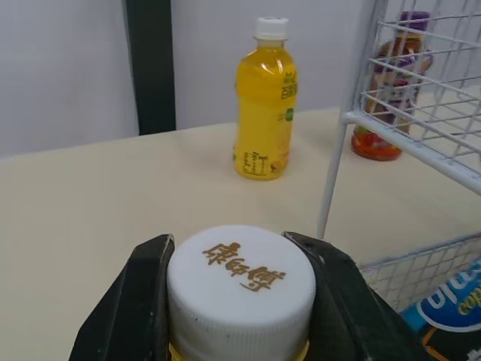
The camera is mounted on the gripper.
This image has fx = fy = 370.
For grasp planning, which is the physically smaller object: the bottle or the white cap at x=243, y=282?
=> white cap
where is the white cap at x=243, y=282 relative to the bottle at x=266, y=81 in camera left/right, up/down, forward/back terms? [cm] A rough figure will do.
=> left by 5, down by 13, back by 27
